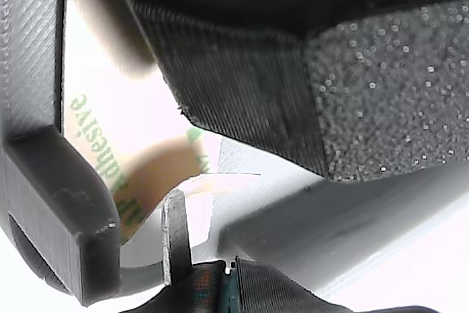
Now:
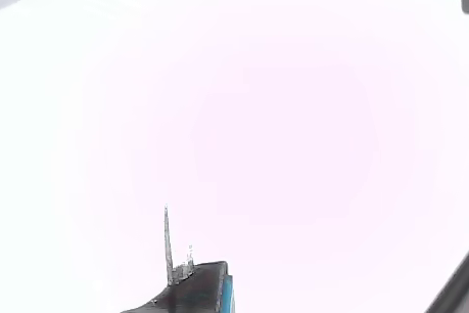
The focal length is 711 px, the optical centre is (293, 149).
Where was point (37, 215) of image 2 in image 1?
out of view
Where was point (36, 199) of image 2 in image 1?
out of view
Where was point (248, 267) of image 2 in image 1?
out of view
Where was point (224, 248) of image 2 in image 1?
out of view
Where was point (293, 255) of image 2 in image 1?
out of view
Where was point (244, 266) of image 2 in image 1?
out of view
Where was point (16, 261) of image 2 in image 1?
out of view
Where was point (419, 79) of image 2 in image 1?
out of view
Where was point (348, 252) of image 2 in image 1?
out of view
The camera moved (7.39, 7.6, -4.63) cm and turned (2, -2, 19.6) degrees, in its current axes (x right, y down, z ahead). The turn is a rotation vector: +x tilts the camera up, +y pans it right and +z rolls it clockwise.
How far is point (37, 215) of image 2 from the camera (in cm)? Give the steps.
Match in image 1: out of view, so can't triangulate
Depth: about 24.4 cm
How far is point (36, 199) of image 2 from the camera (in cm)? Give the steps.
Match in image 1: out of view, so can't triangulate
Depth: about 24.2 cm
